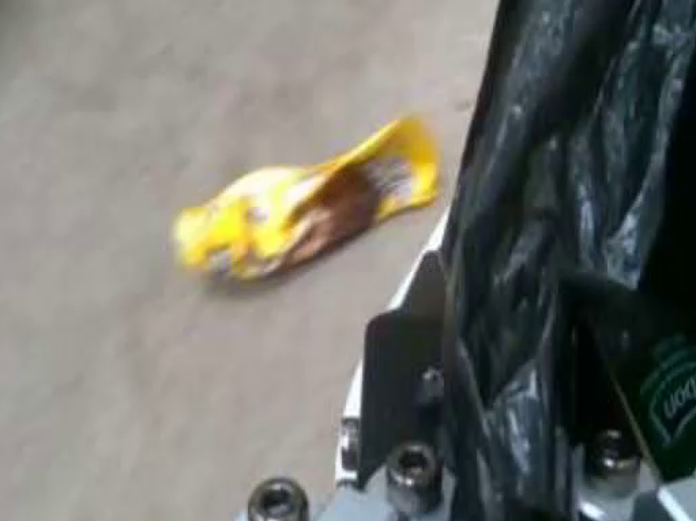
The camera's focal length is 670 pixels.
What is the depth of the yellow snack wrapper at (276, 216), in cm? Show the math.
True size ≈ 18.8 cm
Edges: (178, 252), (437, 160)
Size in pixels = √((437 − 178)² + (252 − 160)²) = 275 px
Depth = focal length × true size / size in pixels = 670 × 18.8 / 275 = 45.8 cm
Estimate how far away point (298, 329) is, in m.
0.46
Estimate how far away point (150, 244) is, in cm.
50.0
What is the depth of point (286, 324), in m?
0.46
